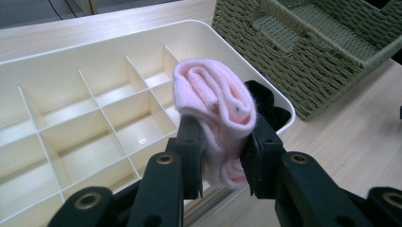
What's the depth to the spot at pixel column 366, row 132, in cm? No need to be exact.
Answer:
The spot at pixel column 366, row 132 sits about 34 centimetres away.
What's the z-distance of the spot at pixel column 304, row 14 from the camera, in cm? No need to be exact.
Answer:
Around 54 centimetres.
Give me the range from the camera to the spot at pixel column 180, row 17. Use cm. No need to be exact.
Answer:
About 42 centimetres from the camera.
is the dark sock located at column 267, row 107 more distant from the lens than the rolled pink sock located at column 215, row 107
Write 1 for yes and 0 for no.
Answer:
1
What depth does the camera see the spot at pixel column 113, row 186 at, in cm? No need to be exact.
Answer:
Its depth is about 21 centimetres.
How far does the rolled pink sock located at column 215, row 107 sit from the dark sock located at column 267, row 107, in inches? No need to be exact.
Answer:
About 6 inches.
